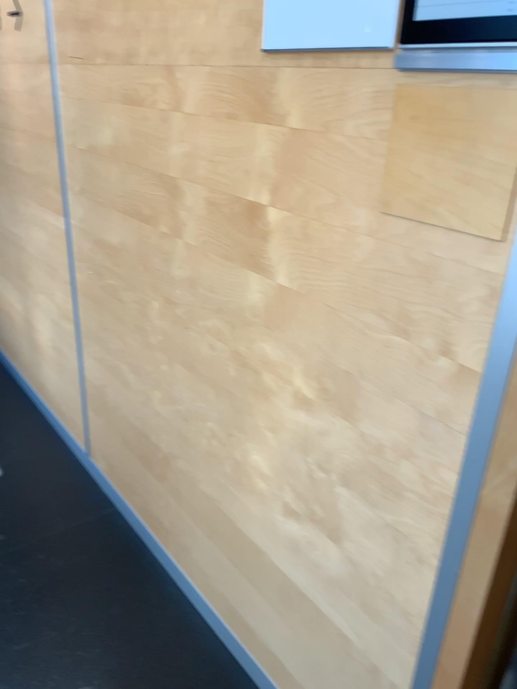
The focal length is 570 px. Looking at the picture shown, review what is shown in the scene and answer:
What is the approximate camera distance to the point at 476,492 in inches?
33.6

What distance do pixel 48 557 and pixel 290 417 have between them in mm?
1258

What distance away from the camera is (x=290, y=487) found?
4.14ft

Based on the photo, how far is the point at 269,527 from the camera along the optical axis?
1.38m

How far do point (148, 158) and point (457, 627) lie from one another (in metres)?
1.25

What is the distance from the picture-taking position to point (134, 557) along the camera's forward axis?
78.8 inches

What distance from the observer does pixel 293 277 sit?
1.10m

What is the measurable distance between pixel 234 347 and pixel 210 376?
0.17m

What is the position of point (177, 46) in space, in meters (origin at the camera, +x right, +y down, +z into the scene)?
(-0.17, -0.63, 1.24)

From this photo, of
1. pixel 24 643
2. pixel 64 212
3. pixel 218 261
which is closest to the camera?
pixel 218 261

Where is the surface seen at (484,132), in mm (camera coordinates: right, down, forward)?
(288, -260, 727)

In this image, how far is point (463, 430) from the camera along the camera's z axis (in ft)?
2.79

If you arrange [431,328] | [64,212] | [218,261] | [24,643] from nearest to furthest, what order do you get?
[431,328]
[218,261]
[24,643]
[64,212]

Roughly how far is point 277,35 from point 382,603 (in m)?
1.04

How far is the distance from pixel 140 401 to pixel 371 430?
41.4 inches

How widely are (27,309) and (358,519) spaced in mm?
2232

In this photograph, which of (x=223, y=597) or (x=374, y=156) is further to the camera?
(x=223, y=597)

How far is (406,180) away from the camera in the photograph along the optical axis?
2.74 feet

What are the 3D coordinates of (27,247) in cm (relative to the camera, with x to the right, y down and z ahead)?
(-106, -41, 263)

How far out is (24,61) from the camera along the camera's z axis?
2094 millimetres

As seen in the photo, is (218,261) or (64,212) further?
(64,212)

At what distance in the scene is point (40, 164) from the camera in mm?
2232

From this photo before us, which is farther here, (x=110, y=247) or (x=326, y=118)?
(x=110, y=247)
